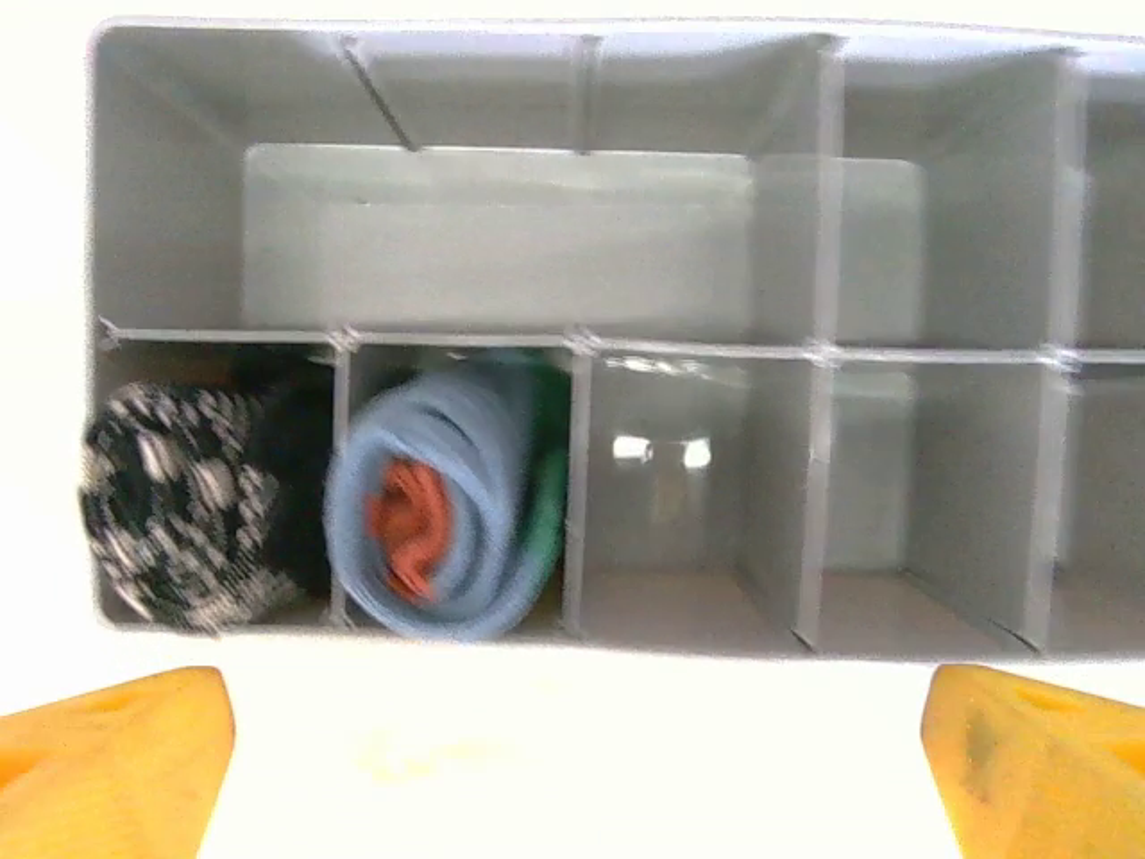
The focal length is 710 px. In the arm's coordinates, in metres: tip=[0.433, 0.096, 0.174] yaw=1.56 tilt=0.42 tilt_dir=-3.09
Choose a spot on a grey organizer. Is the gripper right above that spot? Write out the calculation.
Grey organizer: pixel (503, 235)
Spot straight below the gripper: (583, 561)
Offset right in the picture: about -0.029 m
Offset up in the picture: about 0.104 m
Picture right, in the arm's axes = (cos(yaw), sin(yaw)) = (cos(1.56), sin(1.56)) = (0.011, 1.000)
Picture up, in the arm's axes = (-sin(yaw), cos(yaw)) = (-1.000, 0.011)
Move = offset right * picture right + offset up * picture up = -0.029 * (0.011, 1.000) + 0.104 * (-1.000, 0.011) = (-0.104, -0.028) m
Target = tip + move = (0.433, 0.096) + (-0.104, -0.028) = (0.329, 0.068) m
Length of the move = sqrt((-0.104)^2 + (-0.028)^2) = 0.108 m
Lined up (within 0.02 m)? 0.108 >= 0.02, so no
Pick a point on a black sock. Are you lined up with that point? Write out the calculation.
Black sock: pixel (181, 510)
Spot straight below the gripper: (583, 561)
Offset right in the picture: about -0.094 m
Offset up in the picture: about 0.016 m
Picture right, in the arm's axes = (cos(yaw), sin(yaw)) = (cos(1.56), sin(1.56)) = (0.011, 1.000)
Picture up, in the arm's axes = (-sin(yaw), cos(yaw)) = (-1.000, 0.011)
Move = offset right * picture right + offset up * picture up = -0.094 * (0.011, 1.000) + 0.016 * (-1.000, 0.011) = (-0.017, -0.094) m
Target = tip + move = (0.433, 0.096) + (-0.017, -0.094) = (0.416, 0.002) m
Length of the move = sqrt((-0.017)^2 + (-0.094)^2) = 0.096 m
Lined up (within 0.02 m)? 0.096 >= 0.02, so no
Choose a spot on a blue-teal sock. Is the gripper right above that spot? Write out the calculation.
Blue-teal sock: pixel (449, 519)
Spot straight below the gripper: (583, 561)
Offset right in the picture: about -0.030 m
Offset up in the picture: about 0.015 m
Picture right, in the arm's axes = (cos(yaw), sin(yaw)) = (cos(1.56), sin(1.56)) = (0.011, 1.000)
Picture up, in the arm's axes = (-sin(yaw), cos(yaw)) = (-1.000, 0.011)
Move = offset right * picture right + offset up * picture up = -0.030 * (0.011, 1.000) + 0.015 * (-1.000, 0.011) = (-0.015, -0.030) m
Target = tip + move = (0.433, 0.096) + (-0.015, -0.030) = (0.418, 0.066) m
Length of the move = sqrt((-0.015)^2 + (-0.030)^2) = 0.034 m
Lined up (within 0.02 m)? 0.034 >= 0.02, so no
